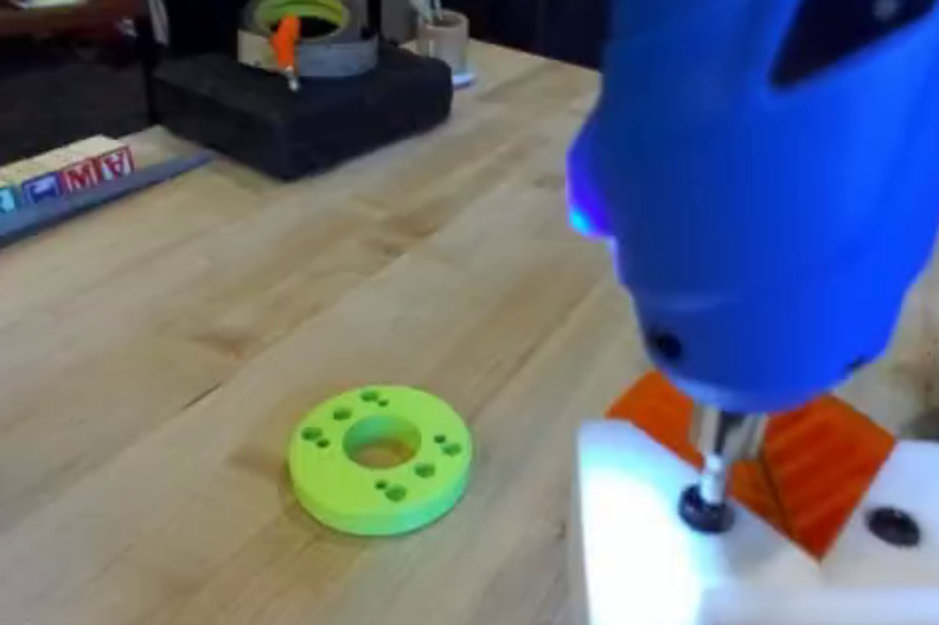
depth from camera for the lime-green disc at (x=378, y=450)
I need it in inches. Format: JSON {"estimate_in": 14.8}
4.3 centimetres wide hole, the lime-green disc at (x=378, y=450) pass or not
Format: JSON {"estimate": false}
